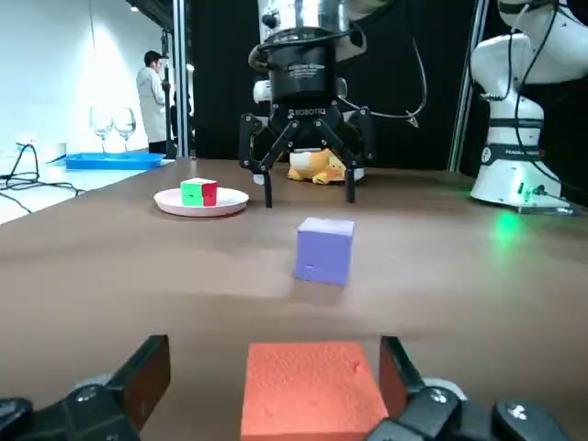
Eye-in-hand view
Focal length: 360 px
Can you tell how much farther the camera is from the point at (465, 61) than from the point at (190, 358), in centimetres? A rough figure will do.
Answer:
~116 cm
distance camera the point at (399, 275)
Measure in centimetres. A rough figure will do.
Answer:
~45 cm
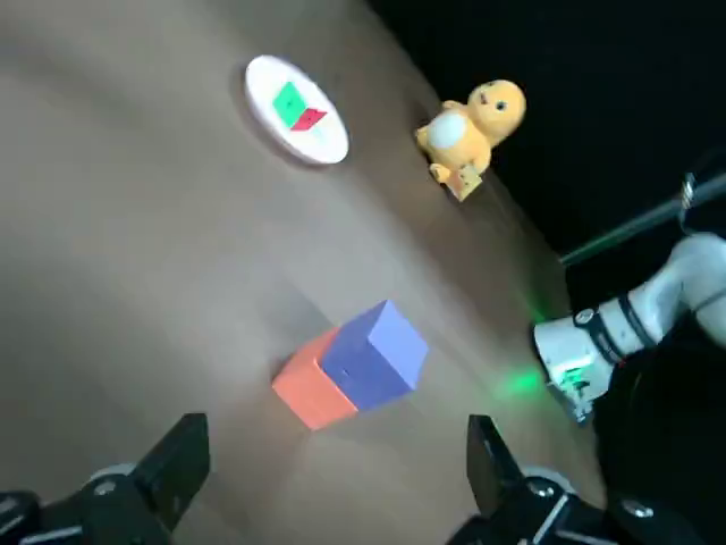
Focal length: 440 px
Can you tell how much farther the camera is from the point at (571, 206) than from the point at (588, 453), in centimetres? A rough figure will do.
Answer:
~55 cm
distance camera the point at (22, 510)
Measure in centimetres. A rough figure will do.
Answer:
~9 cm
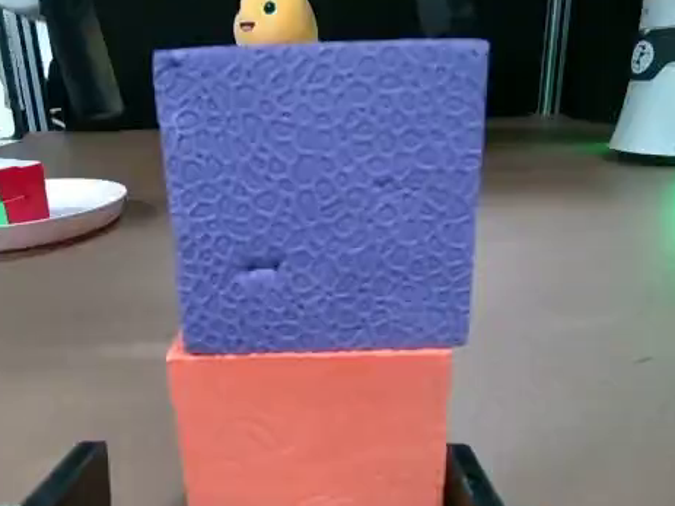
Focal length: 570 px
Can you tell how much farther the camera is from the point at (130, 56) than from the point at (283, 436), in centimetres? A rough figure will do.
Answer:
~108 cm
distance camera the point at (133, 320)
Measure in centimetres. A rough figure will do.
Answer:
~28 cm
